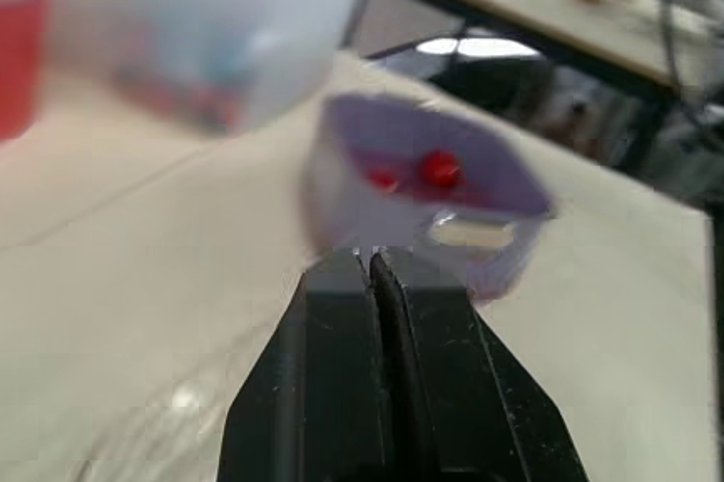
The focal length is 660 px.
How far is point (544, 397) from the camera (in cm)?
6.4
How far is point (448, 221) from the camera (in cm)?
37.7
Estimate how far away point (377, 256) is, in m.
0.08
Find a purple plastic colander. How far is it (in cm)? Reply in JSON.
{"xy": [370, 211], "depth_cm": 38.1}
